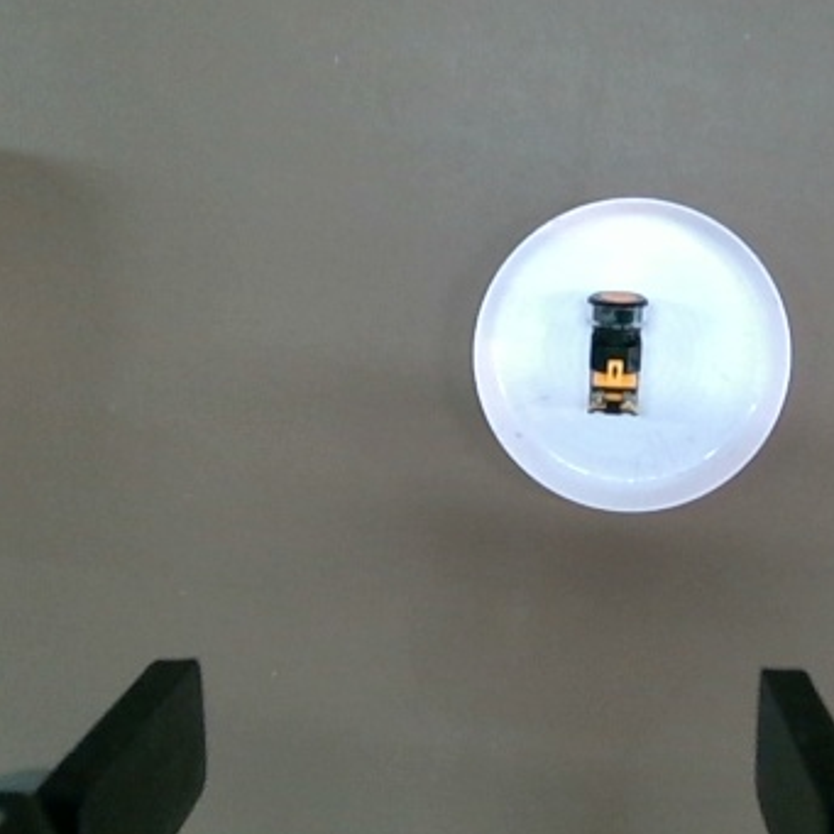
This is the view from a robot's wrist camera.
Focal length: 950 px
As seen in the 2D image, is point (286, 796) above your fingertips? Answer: No.
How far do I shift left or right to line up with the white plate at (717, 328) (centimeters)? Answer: 11.4 cm to the right.
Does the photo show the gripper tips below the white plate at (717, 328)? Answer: Yes.
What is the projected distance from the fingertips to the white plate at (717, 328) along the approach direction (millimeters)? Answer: 405 mm.
